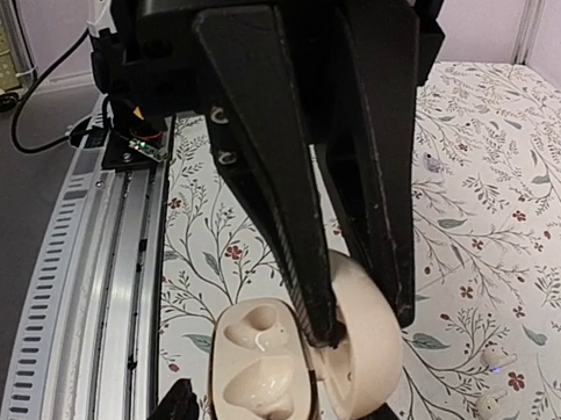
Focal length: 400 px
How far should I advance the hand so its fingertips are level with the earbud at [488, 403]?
Looks like 0.080 metres.

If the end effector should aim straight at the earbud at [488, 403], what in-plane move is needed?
That's 0.166 metres right and 0.154 metres down.

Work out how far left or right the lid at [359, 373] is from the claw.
0.017 metres right, roughly.

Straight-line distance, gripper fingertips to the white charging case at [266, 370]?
0.024 metres from the fingertips.

